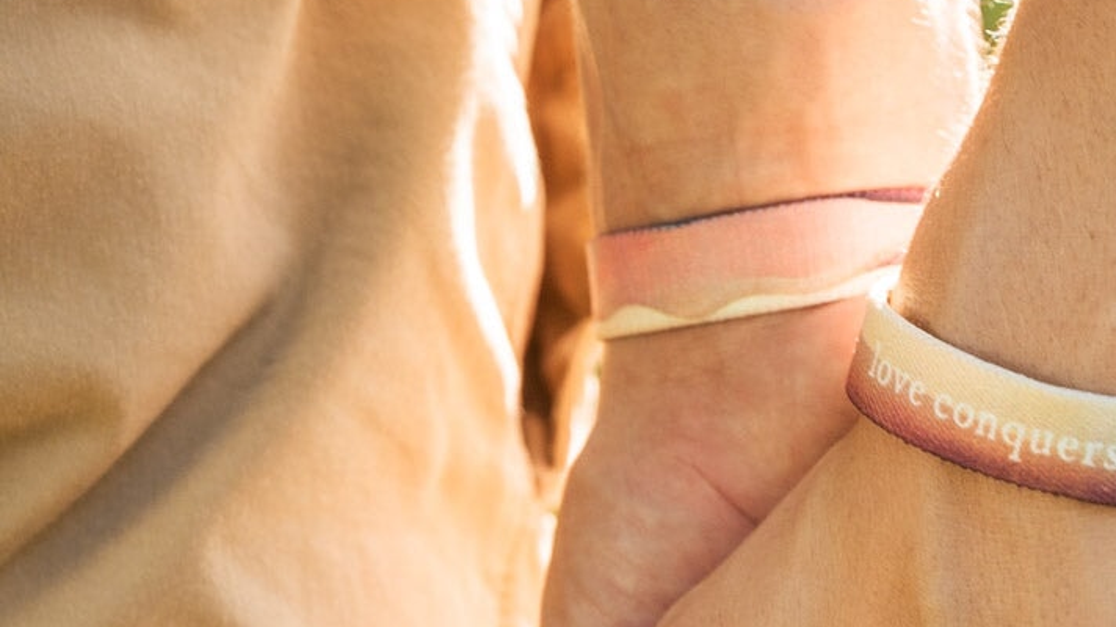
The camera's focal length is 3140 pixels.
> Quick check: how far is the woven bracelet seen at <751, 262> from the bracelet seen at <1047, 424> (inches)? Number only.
3.0
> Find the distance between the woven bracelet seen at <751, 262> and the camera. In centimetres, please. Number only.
50.5
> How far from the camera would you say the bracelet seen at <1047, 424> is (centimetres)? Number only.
45.2
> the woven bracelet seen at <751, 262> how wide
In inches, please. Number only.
0.7
